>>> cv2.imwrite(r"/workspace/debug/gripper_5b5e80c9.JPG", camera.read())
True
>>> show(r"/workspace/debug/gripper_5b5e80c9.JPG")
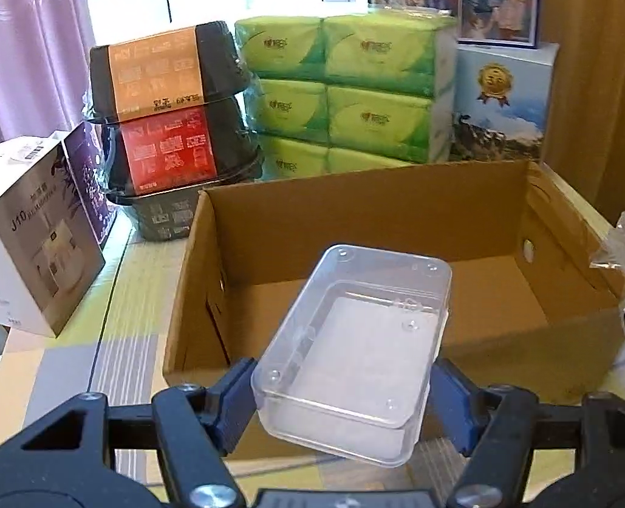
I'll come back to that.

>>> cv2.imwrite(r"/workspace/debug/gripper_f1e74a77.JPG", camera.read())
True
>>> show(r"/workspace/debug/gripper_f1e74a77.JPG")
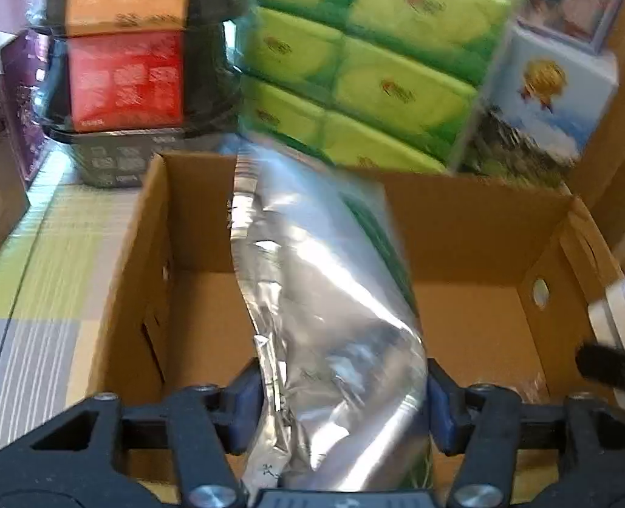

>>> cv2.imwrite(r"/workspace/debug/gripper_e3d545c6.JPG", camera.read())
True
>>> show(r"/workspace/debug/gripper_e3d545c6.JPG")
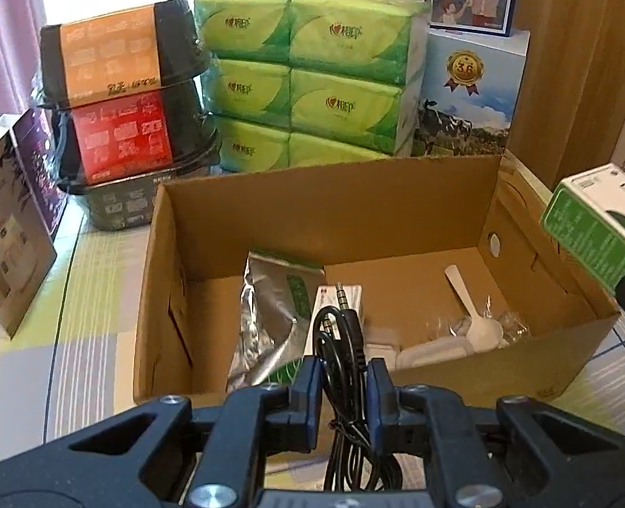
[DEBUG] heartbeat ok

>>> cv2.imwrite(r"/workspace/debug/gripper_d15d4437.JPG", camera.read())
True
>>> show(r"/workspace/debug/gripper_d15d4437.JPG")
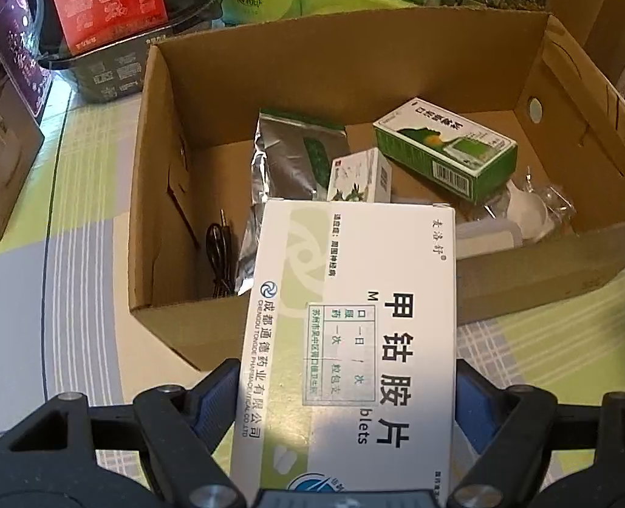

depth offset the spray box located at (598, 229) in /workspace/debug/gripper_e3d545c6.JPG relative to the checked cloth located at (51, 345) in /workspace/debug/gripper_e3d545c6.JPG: -23.2 centimetres
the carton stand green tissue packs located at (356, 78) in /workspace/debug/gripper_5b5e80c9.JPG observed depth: 48.1 centimetres
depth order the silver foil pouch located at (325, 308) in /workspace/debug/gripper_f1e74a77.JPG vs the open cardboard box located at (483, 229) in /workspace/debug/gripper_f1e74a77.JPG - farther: the open cardboard box
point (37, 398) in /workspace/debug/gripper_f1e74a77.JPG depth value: 29.2 centimetres
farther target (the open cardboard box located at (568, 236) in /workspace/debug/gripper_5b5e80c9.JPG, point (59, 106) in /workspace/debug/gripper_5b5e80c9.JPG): point (59, 106) in /workspace/debug/gripper_5b5e80c9.JPG
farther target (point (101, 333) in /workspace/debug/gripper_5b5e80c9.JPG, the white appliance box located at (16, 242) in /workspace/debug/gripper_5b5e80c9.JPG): point (101, 333) in /workspace/debug/gripper_5b5e80c9.JPG
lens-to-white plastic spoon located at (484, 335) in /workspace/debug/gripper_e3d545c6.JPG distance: 37.4 centimetres
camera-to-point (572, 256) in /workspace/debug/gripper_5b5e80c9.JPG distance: 35.6 centimetres
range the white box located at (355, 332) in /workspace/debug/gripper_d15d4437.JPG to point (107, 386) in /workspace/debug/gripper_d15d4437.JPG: 25.4 centimetres
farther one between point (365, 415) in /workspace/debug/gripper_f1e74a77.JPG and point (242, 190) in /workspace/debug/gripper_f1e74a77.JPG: point (242, 190) in /workspace/debug/gripper_f1e74a77.JPG
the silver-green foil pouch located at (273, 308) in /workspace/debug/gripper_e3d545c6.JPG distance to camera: 39.3 centimetres
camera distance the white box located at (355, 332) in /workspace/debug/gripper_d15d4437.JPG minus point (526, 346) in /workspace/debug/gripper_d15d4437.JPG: -17.3 centimetres
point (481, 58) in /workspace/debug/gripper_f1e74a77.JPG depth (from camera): 32.0 centimetres
